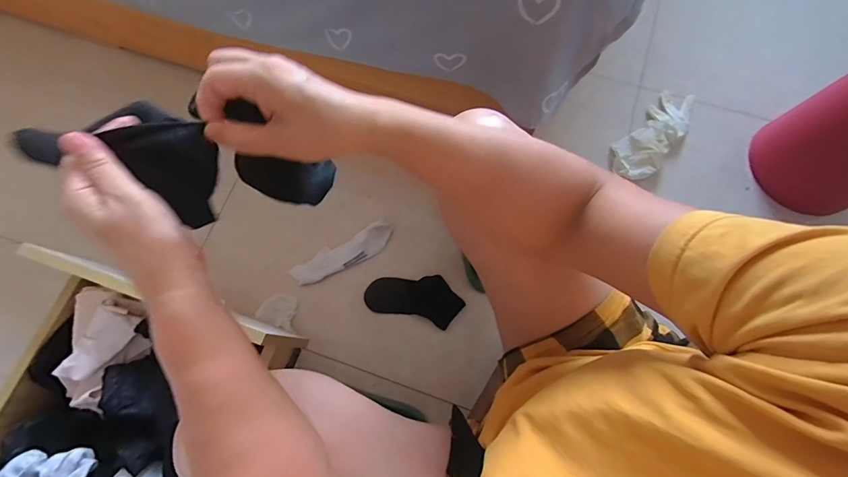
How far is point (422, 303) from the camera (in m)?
0.782
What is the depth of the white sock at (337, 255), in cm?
79.8
